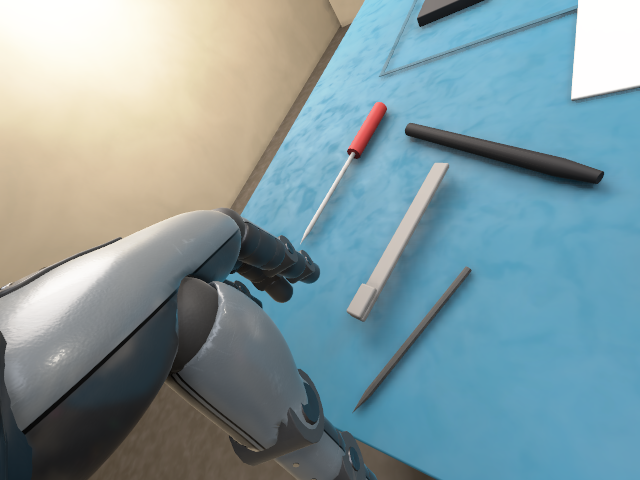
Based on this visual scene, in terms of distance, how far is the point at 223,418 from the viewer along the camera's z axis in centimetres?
8.6

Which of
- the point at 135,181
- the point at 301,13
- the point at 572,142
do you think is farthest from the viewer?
the point at 301,13

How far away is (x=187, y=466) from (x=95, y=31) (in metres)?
1.983

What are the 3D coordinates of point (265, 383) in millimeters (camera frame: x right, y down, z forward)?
(-15, 39, 87)

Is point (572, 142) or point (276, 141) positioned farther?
point (276, 141)

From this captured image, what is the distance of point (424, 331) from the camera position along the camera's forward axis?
0.262 meters

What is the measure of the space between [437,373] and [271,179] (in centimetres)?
40.5

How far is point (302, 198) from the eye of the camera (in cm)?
46.4

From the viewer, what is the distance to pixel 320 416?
0.107 m

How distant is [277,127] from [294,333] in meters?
2.377

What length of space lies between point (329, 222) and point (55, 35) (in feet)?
6.020

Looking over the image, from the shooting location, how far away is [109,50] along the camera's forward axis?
1.618 meters

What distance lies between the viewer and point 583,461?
175 millimetres

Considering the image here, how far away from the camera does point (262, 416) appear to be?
8.9 cm

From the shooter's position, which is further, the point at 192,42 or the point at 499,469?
the point at 192,42

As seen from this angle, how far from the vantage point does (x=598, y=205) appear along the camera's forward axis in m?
0.244

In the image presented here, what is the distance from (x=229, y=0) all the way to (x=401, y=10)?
201.5 cm

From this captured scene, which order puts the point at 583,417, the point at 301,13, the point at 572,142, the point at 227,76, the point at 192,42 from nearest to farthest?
the point at 583,417
the point at 572,142
the point at 192,42
the point at 227,76
the point at 301,13

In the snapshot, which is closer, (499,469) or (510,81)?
(499,469)

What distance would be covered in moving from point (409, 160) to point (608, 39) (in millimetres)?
218

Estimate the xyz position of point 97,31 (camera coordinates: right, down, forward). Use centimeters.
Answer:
(-108.6, -101.8, 157.8)

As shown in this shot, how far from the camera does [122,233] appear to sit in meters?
1.681

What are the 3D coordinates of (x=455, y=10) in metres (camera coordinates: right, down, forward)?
(0.219, -0.371, 0.522)
